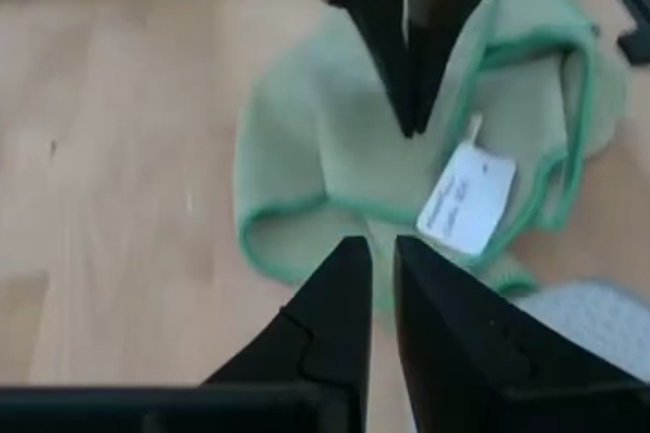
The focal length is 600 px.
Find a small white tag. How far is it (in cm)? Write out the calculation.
Pixel: (463, 210)
Opposite edges: (446, 244), (491, 154)
Span in the image = √((491 - 446)² + (244 - 154)²) = 101 px
True span ≈ 4.7 cm
Depth = focal length · true span / span in the image = 600 · 4.7 / 101 = 27.9 cm
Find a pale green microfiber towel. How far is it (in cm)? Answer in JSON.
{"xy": [333, 177], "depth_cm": 28.7}
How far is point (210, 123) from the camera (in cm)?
37.8
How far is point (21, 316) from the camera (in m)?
0.31
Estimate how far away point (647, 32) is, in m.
0.37
